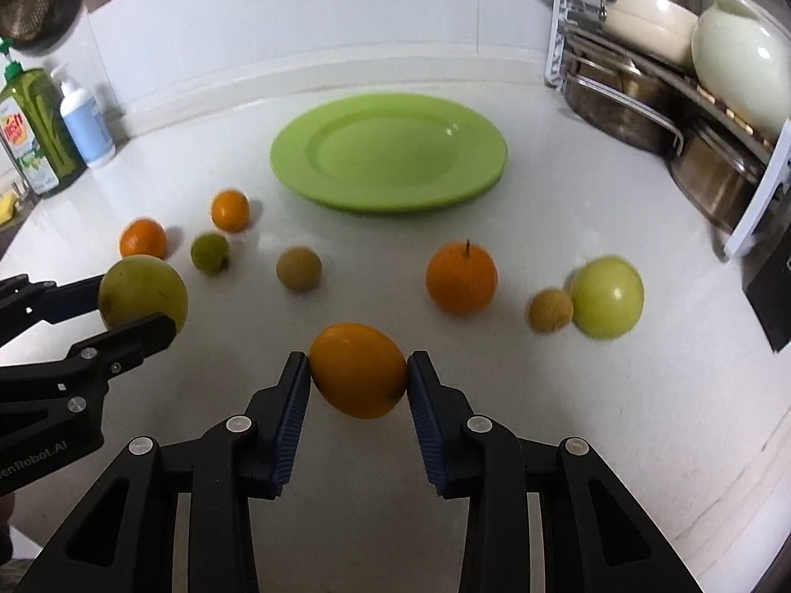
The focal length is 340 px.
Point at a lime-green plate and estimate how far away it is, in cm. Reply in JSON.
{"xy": [369, 151], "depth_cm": 30.5}
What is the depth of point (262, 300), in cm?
20.9
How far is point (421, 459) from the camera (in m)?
0.139
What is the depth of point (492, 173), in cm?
24.5
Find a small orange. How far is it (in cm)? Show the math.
Position in the image: (461, 274)
Edge pixels: (449, 244), (472, 312)
Apparent size = √((472 - 449)² + (312 - 244)²) = 72 px
Real size ≈ 3.9 cm
Depth = focal length · real size / apparent size = 340 · 3.9 / 72 = 18.4 cm
